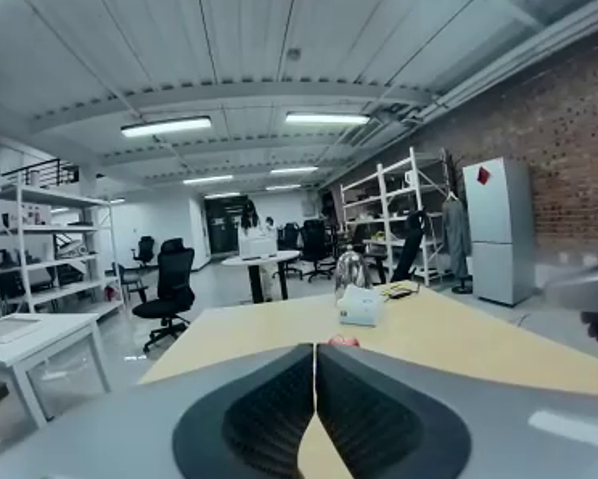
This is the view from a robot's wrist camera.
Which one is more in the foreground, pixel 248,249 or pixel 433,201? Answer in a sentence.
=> Comparing pixel 248,249 with pixel 433,201, the nearer to the camera is pixel 248,249.
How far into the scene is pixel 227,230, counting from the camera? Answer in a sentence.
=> Measured from the camera, pixel 227,230 is 5.53 m away.
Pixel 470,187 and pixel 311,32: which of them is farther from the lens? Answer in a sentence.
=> Looking at pixel 470,187 and pixel 311,32, the one further back is pixel 470,187.
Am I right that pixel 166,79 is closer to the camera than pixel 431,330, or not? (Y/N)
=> N
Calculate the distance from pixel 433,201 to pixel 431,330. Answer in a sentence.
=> Pixel 433,201 and pixel 431,330 are 3.57 m apart.
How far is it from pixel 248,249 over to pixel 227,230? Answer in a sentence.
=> The distance from pixel 248,249 to pixel 227,230 is 2.89 m.
